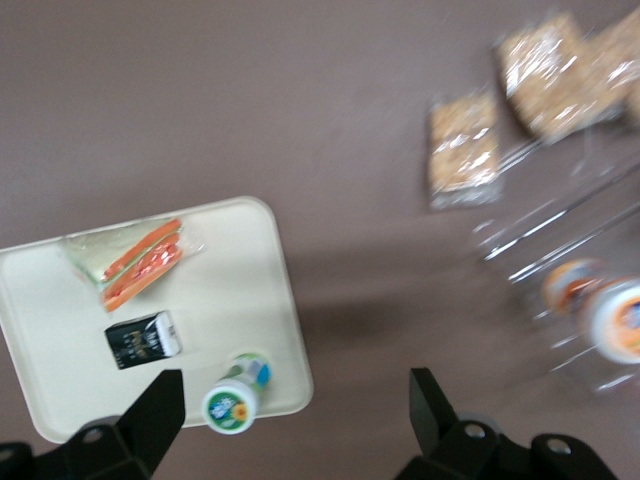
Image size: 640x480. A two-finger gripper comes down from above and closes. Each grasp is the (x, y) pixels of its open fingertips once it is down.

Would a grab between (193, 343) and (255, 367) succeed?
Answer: No

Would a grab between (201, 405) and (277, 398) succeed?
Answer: Yes

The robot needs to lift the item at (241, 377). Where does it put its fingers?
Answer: [[207, 376], [267, 411]]

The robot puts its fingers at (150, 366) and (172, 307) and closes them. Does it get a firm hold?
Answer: No

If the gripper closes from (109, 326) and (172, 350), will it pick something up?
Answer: No

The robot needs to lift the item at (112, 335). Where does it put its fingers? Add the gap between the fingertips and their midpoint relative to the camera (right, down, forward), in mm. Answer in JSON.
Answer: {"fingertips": [[136, 308], [157, 364]], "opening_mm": 75, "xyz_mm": [-220, 119, 474]}

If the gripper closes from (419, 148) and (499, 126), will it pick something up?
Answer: Yes

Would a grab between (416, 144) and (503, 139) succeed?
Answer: Yes

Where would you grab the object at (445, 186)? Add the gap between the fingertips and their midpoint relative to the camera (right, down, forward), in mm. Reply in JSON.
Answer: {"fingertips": [[418, 151], [502, 146]], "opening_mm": 84, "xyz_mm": [138, -93, 391]}

